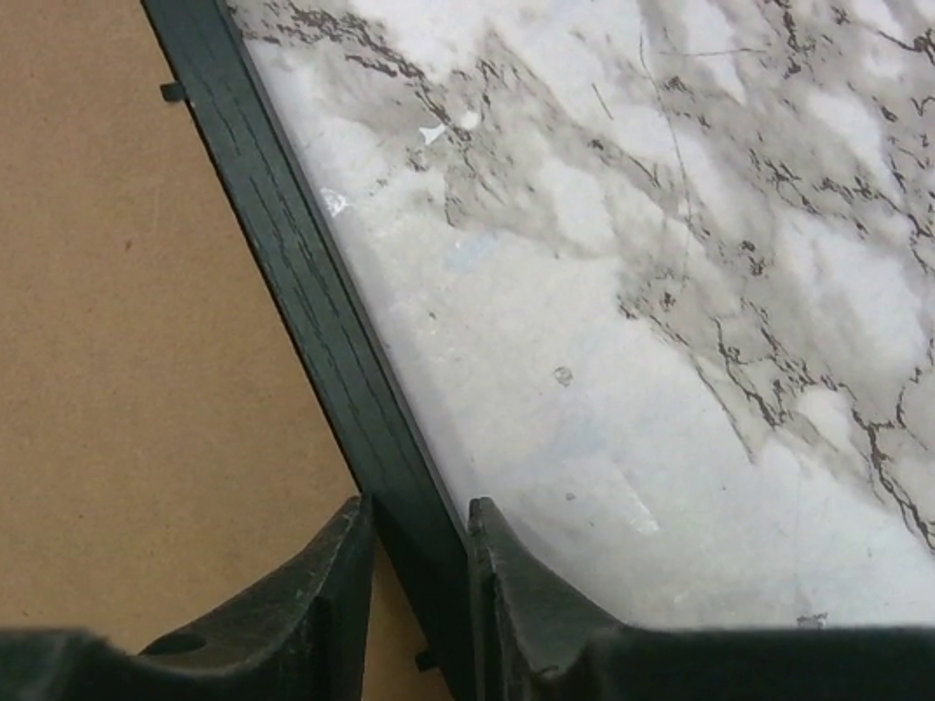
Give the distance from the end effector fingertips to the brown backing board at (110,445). About 7.8 cm.
